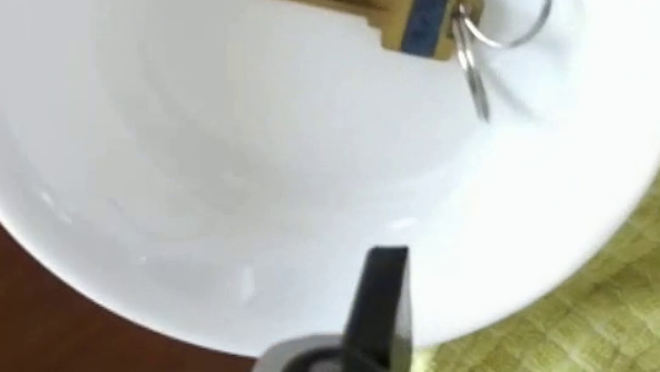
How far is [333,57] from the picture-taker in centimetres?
19.0

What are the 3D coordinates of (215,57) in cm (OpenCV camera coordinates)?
(-2.3, -2.6, 18.9)

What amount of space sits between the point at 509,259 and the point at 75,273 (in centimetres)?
9.0

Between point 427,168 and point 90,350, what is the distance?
0.101 metres

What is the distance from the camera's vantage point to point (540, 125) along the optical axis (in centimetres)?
18.7

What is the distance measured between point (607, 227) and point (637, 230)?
41 millimetres

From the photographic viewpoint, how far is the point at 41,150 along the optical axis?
0.596ft

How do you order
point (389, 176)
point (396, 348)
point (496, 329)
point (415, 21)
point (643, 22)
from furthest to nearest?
point (496, 329)
point (389, 176)
point (415, 21)
point (643, 22)
point (396, 348)

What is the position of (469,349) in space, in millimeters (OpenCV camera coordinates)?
(35, 41, 224)

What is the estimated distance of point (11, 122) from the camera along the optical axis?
0.175m

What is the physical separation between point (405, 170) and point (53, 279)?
0.089m

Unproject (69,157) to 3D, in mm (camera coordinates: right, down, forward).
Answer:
(-50, -6, 186)

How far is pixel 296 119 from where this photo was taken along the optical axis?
0.197m

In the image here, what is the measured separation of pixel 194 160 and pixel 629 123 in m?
0.091

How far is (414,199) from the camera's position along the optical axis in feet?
0.662

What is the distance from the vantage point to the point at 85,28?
0.176m

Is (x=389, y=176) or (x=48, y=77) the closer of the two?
(x=48, y=77)

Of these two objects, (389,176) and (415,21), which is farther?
(389,176)

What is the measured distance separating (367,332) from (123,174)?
0.083 metres

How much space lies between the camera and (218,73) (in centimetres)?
19.1

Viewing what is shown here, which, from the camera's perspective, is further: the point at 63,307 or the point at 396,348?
the point at 63,307

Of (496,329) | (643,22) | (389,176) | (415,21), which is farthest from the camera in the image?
(496,329)

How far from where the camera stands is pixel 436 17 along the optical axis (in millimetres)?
181
